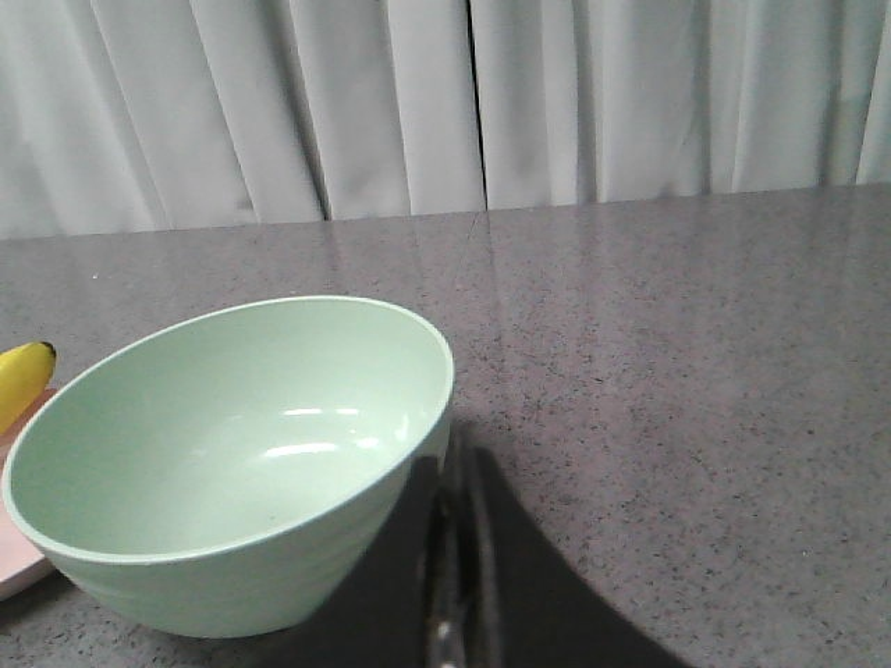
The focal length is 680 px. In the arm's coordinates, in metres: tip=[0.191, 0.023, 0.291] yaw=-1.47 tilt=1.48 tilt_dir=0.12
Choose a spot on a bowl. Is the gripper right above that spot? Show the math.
Bowl: at (210, 446)
Where the gripper would land: below the image
Error right in the image ≈ -0.160 m
Error up in the image ≈ 0.229 m
Image right, in the arm's axes = (cos(yaw), sin(yaw)) = (cos(-1.47), sin(-1.47)) = (0.101, -0.995)
Image up, in the arm's axes = (-sin(yaw), cos(yaw)) = (0.995, 0.101)
Move = error right · image right + error up · image up = -0.160 · (0.101, -0.995) + 0.229 · (0.995, 0.101) = (0.212, 0.182) m
New position = tip + move = (0.191, 0.023) + (0.212, 0.182) = (0.403, 0.205) m
Distance to move = √(0.212² + 0.182²) = 0.279 m
Lined up (within 0.02 m)? 0.279 ≥ 0.02, so no
